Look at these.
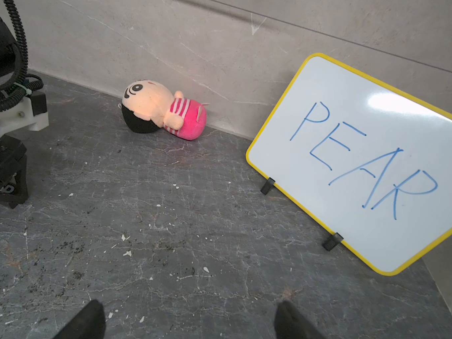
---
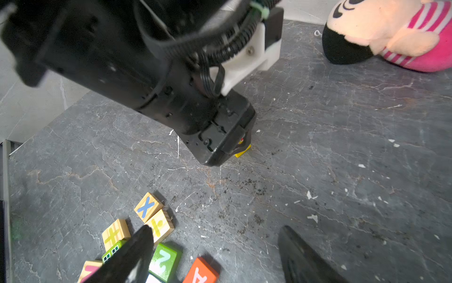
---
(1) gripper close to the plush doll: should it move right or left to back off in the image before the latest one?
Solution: right
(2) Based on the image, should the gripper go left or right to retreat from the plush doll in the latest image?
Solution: left
